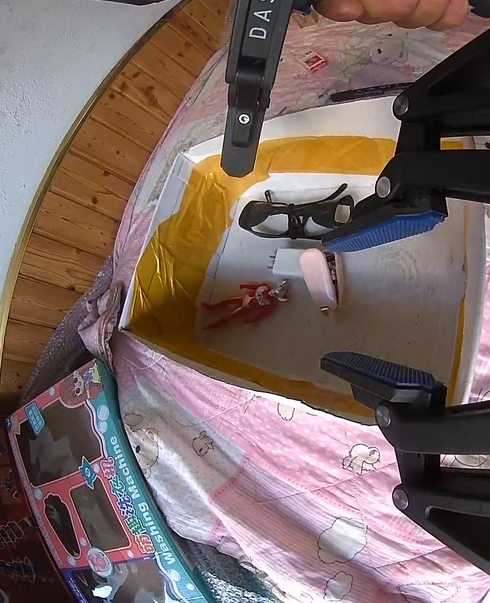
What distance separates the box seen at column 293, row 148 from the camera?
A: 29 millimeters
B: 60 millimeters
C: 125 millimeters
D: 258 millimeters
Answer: D
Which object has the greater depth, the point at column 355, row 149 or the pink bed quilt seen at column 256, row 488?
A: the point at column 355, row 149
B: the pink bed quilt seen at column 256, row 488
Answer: B
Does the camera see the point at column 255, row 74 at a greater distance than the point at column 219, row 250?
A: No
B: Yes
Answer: A
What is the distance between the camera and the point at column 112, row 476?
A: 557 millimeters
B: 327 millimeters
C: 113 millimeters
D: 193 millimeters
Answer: B
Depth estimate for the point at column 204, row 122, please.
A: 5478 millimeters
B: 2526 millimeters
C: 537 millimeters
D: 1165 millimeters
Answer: C
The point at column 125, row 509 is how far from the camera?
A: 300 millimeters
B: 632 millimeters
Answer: A
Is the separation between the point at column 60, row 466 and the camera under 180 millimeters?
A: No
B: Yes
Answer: A
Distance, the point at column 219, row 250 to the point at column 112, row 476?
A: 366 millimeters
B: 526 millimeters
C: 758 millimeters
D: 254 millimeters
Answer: A
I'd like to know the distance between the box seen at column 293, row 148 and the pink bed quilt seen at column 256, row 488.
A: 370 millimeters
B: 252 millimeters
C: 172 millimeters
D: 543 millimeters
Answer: A
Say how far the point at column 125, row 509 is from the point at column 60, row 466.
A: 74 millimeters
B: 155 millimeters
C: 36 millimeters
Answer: B
